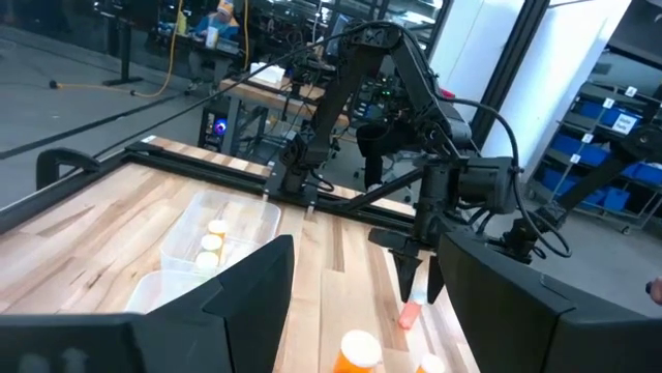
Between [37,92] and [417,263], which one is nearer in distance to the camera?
[417,263]

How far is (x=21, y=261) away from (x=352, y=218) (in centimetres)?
59.9

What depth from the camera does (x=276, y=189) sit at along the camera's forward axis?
2.583 ft

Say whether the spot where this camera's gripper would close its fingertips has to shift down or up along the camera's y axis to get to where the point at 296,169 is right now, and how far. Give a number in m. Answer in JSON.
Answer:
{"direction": "up", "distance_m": 0.065}

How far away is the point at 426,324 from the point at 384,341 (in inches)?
4.01

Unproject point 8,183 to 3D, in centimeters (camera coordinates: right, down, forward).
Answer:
(-187.3, -3.2, 190.6)

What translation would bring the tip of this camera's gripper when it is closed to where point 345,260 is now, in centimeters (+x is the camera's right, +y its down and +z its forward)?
(1.3, 12.0, 54.6)

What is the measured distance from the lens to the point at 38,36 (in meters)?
4.119

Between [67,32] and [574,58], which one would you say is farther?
[67,32]

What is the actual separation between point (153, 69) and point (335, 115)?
4740 millimetres

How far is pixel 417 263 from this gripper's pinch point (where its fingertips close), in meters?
0.392

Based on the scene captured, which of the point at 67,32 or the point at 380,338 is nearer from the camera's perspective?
the point at 380,338

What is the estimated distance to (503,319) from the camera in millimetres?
72

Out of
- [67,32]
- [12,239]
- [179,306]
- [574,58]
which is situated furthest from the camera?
[67,32]

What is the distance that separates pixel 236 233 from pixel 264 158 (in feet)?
8.112

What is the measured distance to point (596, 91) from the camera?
4.660 meters

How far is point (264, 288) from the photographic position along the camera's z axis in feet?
0.248

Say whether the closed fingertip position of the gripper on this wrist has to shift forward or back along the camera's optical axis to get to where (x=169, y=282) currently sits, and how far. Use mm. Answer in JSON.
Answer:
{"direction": "forward", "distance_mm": 298}

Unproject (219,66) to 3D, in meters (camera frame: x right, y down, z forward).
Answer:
(-1.234, -1.320, 3.590)

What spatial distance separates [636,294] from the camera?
3201 millimetres

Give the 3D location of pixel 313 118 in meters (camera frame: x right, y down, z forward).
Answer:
(-0.044, -0.152, 0.719)

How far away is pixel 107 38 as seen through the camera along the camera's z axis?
14.160ft

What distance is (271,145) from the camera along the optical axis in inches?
130.03

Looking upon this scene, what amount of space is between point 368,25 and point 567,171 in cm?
536.3

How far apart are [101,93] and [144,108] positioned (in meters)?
0.765

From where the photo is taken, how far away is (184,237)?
548 mm

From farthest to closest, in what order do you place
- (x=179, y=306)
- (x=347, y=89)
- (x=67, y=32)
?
(x=67, y=32), (x=347, y=89), (x=179, y=306)
